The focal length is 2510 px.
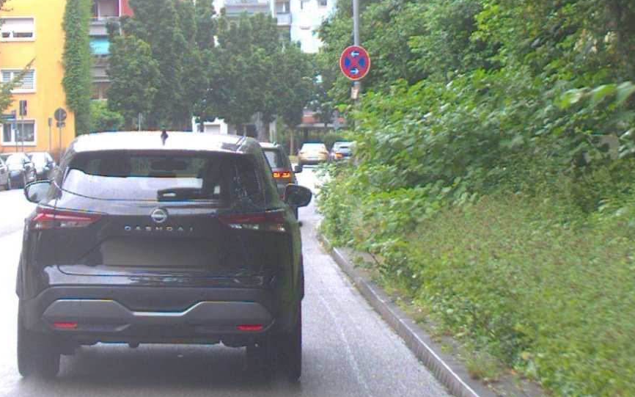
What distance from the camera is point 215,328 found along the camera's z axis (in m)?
14.9

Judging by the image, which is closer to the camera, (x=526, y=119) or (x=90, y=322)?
(x=90, y=322)

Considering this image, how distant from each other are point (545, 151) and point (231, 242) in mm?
10201

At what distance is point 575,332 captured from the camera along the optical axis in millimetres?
14452

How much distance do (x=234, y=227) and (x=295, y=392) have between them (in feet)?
3.45

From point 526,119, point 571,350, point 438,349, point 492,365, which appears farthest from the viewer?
point 526,119

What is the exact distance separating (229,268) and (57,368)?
3.93 ft

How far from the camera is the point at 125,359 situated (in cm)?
1502

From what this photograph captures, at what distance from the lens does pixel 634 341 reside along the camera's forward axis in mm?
12302

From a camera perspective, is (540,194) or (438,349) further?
(540,194)

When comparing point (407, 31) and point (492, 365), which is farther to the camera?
point (407, 31)

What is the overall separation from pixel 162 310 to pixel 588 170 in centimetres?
1254

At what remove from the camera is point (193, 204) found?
1493 cm

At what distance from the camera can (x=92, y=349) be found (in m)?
14.9

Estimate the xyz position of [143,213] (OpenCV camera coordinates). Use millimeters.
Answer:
(-1034, 86, 14894)

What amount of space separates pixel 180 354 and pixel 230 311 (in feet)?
1.31

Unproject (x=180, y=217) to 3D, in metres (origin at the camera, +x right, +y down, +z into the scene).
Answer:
(-0.81, 0.11, 14.97)

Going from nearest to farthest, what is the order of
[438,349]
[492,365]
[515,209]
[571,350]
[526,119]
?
[571,350] → [492,365] → [438,349] → [515,209] → [526,119]

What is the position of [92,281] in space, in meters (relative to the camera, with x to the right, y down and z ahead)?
(-1.34, 0.49, 14.93)

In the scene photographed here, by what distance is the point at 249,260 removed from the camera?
15.0 m

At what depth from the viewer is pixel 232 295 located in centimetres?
1497

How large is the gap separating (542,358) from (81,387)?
2856mm

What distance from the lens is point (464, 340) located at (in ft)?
61.6
